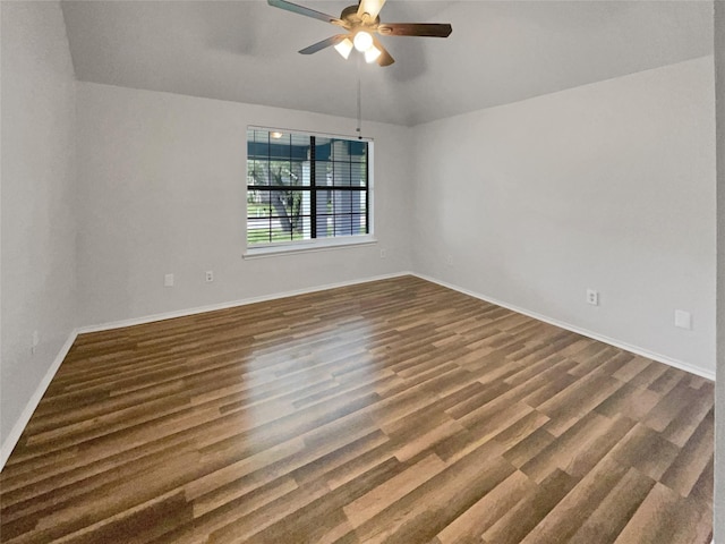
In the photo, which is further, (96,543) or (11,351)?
(11,351)

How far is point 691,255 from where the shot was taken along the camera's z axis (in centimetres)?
259

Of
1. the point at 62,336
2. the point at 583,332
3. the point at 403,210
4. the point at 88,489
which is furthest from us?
the point at 403,210

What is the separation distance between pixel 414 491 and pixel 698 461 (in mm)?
1445

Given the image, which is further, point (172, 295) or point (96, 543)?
point (172, 295)

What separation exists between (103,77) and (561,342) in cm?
475

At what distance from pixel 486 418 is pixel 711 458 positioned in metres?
1.07

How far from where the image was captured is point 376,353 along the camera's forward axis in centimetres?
288

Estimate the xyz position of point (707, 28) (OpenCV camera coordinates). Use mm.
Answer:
(2260, -1592, 2266)

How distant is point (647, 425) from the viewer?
6.55ft

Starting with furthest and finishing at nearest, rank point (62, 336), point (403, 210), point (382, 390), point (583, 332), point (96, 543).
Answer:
point (403, 210) → point (583, 332) → point (62, 336) → point (382, 390) → point (96, 543)

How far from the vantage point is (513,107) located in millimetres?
3771

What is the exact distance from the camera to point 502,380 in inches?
96.7

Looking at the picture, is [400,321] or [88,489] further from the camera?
[400,321]

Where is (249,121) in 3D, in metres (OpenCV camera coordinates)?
(-1.29, -1.72, 3.96)

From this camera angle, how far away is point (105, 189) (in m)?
3.29

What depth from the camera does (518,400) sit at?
2.22 metres

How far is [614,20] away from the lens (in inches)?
97.3

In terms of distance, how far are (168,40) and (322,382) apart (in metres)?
3.11

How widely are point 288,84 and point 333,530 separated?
3951 millimetres

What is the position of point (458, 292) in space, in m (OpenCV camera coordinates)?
(1.27, 0.28, 4.60)

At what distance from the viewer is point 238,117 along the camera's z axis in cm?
388

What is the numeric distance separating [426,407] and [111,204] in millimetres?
3388
